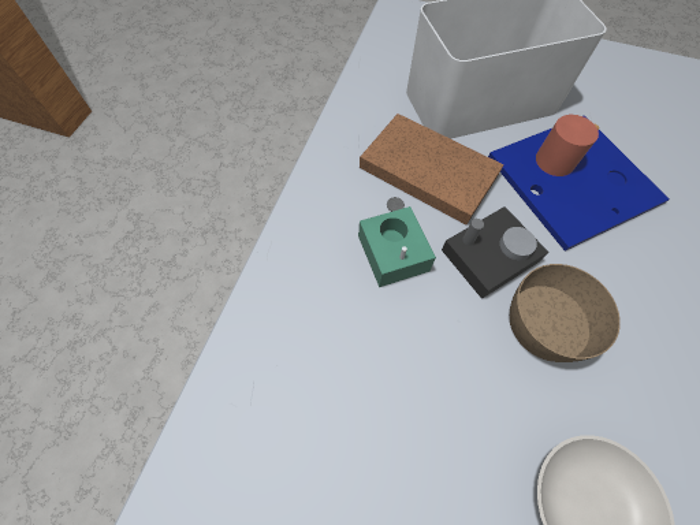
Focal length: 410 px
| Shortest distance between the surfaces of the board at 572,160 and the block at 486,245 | 3.4 cm |
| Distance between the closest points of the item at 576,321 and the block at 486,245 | 1.1 cm |
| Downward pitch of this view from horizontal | 63 degrees |
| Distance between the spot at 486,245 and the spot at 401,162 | 14.2 cm |
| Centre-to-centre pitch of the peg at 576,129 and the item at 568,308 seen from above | 21.3 cm |
